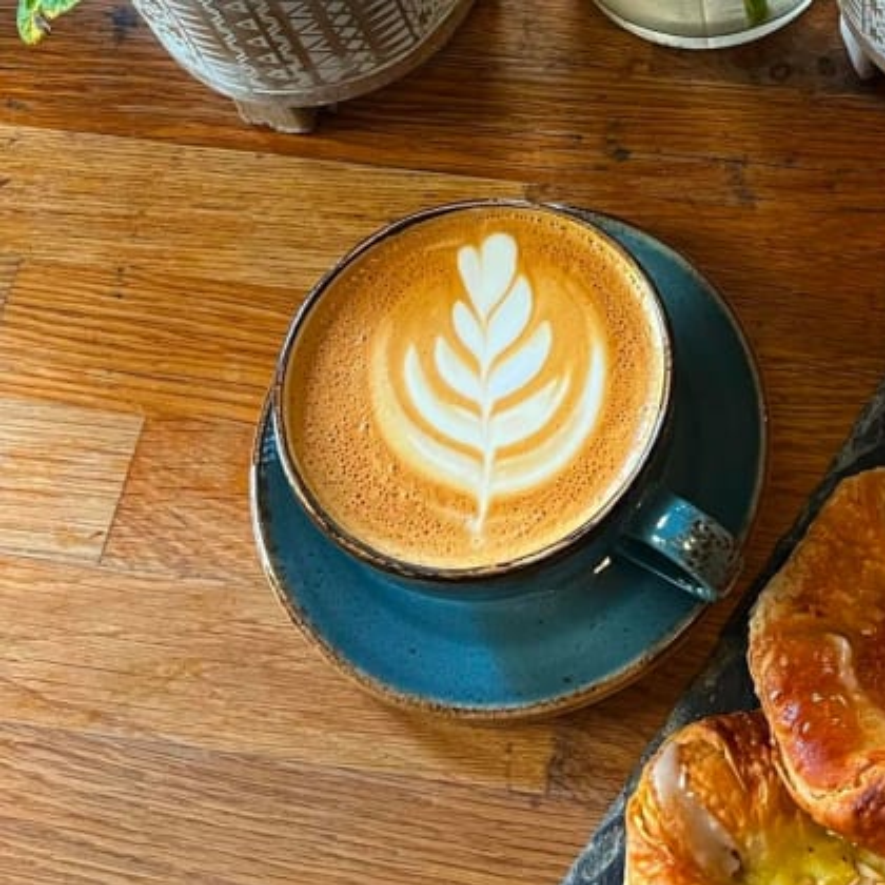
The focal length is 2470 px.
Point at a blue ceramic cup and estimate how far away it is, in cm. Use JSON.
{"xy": [489, 407], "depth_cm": 65.0}
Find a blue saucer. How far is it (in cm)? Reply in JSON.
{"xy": [544, 622], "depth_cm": 66.4}
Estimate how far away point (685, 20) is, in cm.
72.7
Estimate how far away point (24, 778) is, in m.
0.682
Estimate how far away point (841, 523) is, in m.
0.665
